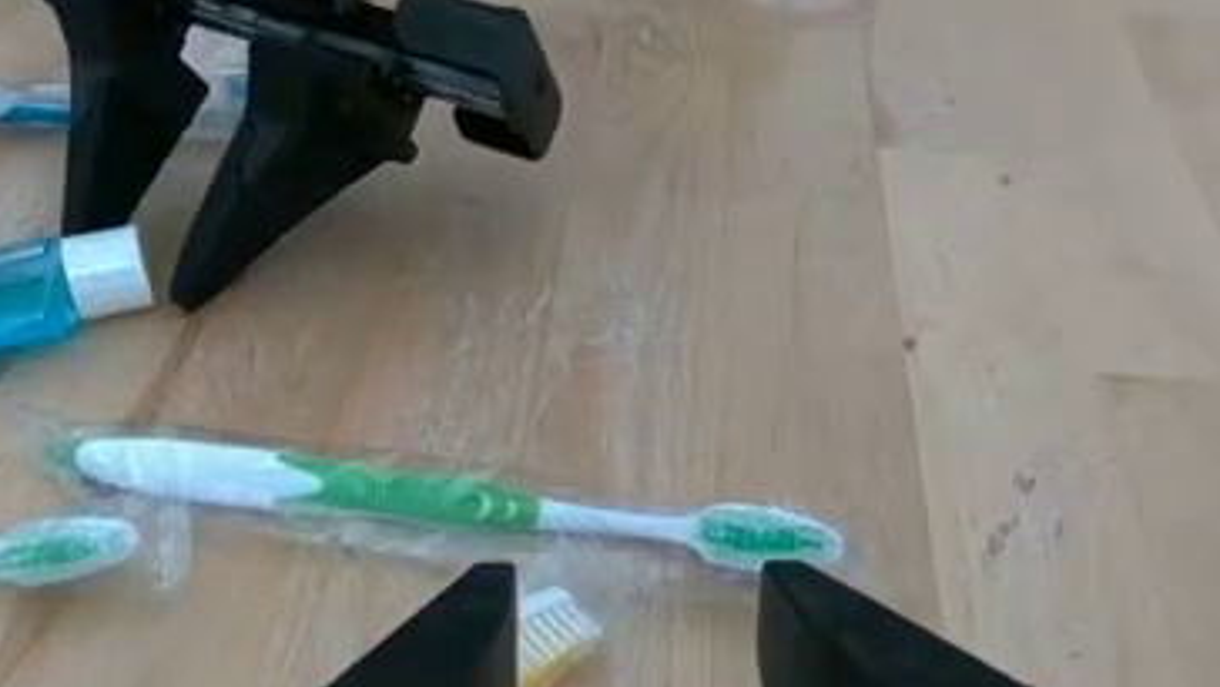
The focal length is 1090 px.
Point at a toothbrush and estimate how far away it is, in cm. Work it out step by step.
Location: (209, 474)
Edges: (71, 457), (843, 548)
Span in pixels = √((843 − 71)² + (548 − 457)²) = 777 px
Actual span ≈ 17.6 cm
Depth = focal length × actual span / span in pixels = 1090 × 17.6 / 777 = 24.7 cm
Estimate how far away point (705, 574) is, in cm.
23.4
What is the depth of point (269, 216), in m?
0.297
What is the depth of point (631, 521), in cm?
24.0
